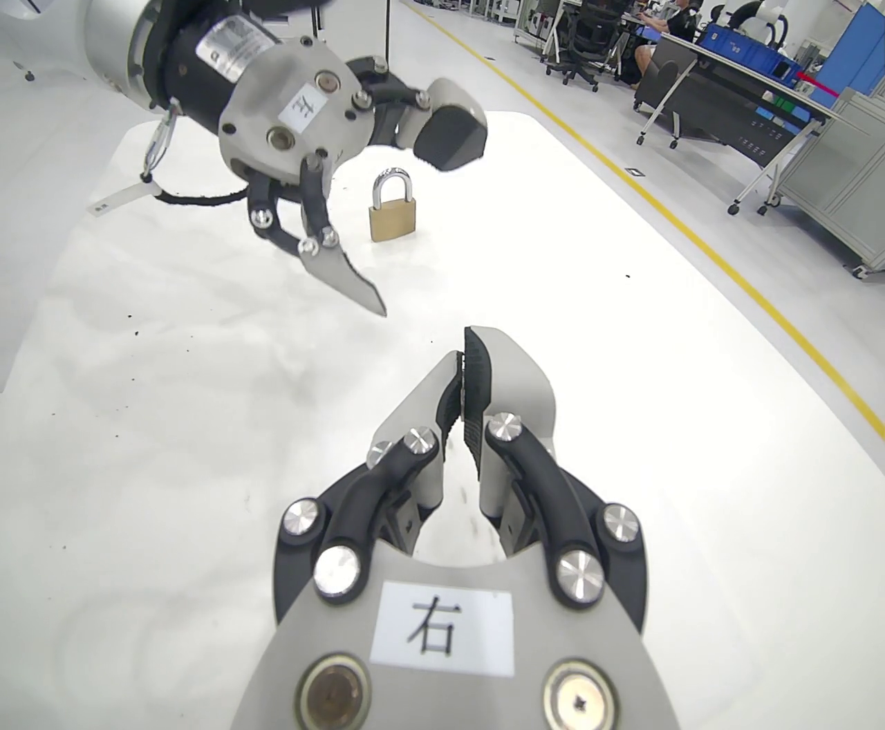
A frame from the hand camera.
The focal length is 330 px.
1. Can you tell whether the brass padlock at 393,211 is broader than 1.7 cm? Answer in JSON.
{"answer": true}
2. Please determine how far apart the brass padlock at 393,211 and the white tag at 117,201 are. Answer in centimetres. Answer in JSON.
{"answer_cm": 28.8}
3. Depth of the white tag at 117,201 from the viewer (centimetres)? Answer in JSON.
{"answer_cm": 30.0}
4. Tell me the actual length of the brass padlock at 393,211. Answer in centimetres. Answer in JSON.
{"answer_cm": 6.2}
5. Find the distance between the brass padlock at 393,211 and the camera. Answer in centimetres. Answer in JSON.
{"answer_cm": 29.0}
